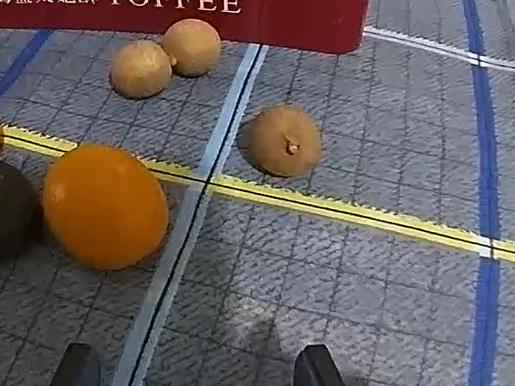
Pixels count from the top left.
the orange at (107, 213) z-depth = 14.9 centimeters
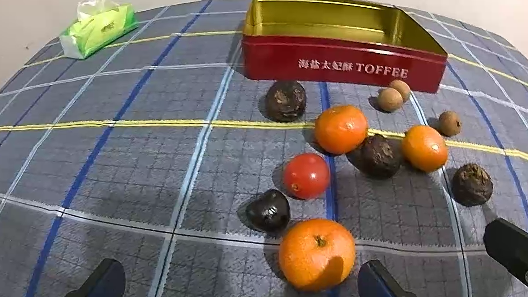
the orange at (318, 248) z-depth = 13.5 centimeters
